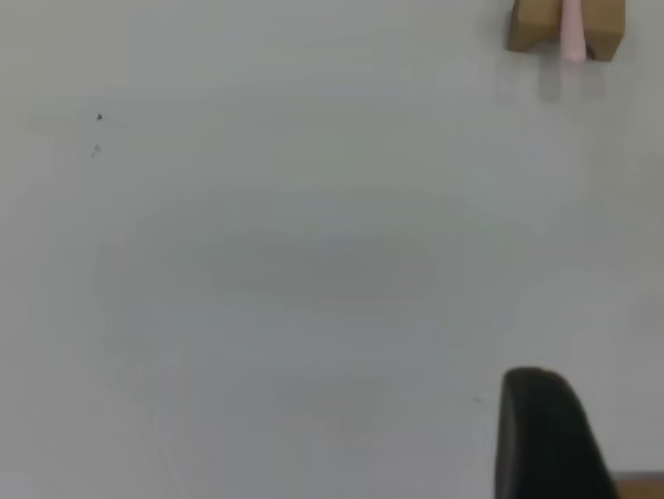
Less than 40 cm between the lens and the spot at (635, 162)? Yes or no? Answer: no
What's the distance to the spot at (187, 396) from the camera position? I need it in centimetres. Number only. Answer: 45.7
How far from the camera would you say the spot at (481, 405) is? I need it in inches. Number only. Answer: 17.8
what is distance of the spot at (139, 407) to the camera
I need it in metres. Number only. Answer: 0.456
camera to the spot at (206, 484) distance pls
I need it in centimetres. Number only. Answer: 44.1
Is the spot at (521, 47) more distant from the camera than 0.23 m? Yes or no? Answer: yes
